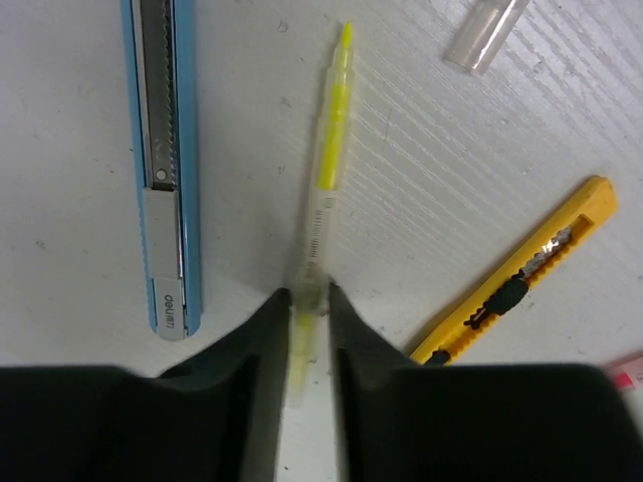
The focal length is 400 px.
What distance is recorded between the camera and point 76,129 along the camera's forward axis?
123 millimetres

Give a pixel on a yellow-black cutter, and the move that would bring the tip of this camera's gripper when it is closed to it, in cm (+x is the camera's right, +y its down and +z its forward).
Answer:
(522, 280), offset (7.5, -0.6, -1.1)

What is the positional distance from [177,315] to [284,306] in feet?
0.165

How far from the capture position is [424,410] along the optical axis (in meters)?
0.032

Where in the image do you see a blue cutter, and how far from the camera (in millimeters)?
(161, 161), 120 millimeters

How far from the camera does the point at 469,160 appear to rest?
0.124 metres

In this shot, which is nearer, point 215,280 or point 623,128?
point 623,128

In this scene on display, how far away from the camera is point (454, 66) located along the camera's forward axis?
111mm

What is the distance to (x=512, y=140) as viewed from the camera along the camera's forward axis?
0.394ft

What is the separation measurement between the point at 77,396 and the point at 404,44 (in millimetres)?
110

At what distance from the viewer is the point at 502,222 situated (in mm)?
133

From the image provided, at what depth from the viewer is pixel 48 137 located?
125mm

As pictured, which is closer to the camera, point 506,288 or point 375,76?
point 375,76

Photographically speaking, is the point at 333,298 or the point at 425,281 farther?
the point at 425,281

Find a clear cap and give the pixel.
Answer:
[487,35]

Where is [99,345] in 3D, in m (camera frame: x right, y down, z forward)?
(-0.096, 0.044, 0.169)

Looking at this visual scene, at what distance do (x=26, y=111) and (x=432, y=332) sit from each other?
0.512 feet

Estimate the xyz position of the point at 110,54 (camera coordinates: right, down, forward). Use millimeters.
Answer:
(-61, -54, 113)

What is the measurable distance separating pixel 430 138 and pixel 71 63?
10.8 cm

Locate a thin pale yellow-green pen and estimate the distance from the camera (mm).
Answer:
(330,150), 123 mm

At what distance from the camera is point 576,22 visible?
0.343 feet
